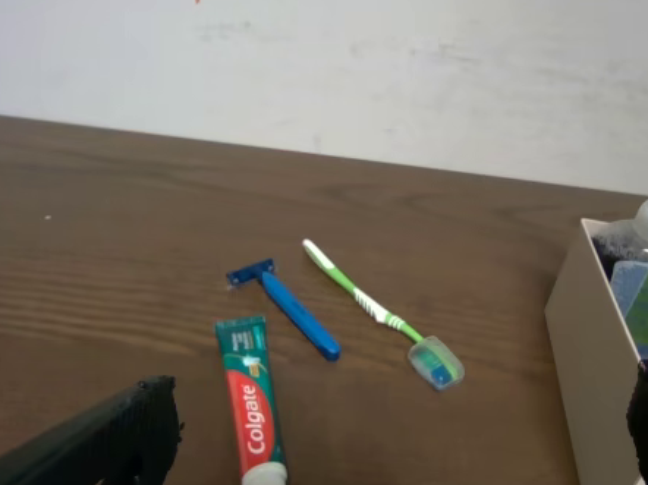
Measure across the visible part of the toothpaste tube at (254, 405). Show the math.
Physical size ≈ 2.3 cm
Opposite edges: (231, 409), (275, 403)
Size in pixels = sqrt((275 - 231)^2 + (409 - 403)^2) = 44 px
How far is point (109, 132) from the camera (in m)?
0.58
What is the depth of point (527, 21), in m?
0.54
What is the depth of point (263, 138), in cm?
60.4
